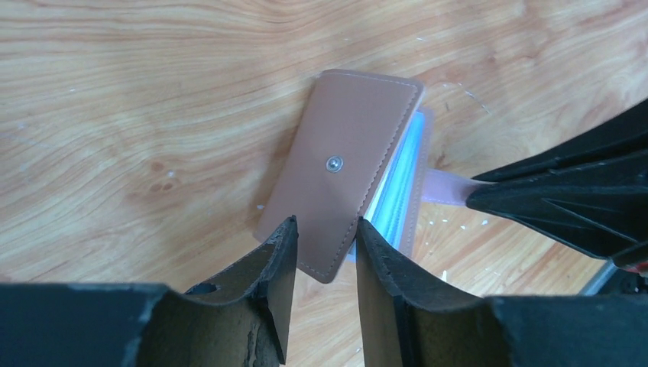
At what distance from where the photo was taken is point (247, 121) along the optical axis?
19.0 centimetres

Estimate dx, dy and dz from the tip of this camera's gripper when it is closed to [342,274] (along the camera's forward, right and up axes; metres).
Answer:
(0.069, 0.010, -0.040)

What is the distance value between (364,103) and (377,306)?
11.7 cm

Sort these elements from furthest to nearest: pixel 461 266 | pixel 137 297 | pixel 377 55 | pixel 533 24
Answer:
pixel 533 24 → pixel 461 266 → pixel 377 55 → pixel 137 297

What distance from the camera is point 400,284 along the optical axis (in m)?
0.079

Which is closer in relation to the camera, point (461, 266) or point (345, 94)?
point (345, 94)

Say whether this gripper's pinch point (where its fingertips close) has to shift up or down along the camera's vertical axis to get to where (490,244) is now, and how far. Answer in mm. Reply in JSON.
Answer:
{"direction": "down", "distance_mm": 32}

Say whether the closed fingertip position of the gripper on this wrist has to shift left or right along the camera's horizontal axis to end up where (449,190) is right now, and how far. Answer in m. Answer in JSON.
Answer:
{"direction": "right", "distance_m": 0.072}

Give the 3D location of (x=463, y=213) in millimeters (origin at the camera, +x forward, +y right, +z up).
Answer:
(269, 109, -22)

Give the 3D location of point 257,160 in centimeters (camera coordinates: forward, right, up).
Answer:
(19.2, -4.2, 1.5)

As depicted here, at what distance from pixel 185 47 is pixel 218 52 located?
17 millimetres

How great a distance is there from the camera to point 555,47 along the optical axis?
0.328m

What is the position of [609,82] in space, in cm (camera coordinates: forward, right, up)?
(37.6, 32.2, 12.1)

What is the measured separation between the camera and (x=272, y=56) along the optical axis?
0.644 feet

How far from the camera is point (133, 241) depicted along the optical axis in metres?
0.164

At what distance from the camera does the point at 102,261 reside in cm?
15.8

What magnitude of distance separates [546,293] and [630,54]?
315 millimetres

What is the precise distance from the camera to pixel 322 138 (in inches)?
6.92

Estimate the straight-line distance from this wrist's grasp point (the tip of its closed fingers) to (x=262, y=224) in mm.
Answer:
50

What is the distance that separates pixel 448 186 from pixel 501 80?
15.6cm

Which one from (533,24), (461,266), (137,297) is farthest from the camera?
(533,24)

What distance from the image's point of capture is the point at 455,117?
264mm

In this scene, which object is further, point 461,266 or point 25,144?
point 461,266

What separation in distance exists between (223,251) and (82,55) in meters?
0.118

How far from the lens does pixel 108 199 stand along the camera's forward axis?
159mm

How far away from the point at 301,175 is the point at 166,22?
106 millimetres

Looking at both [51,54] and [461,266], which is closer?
[51,54]
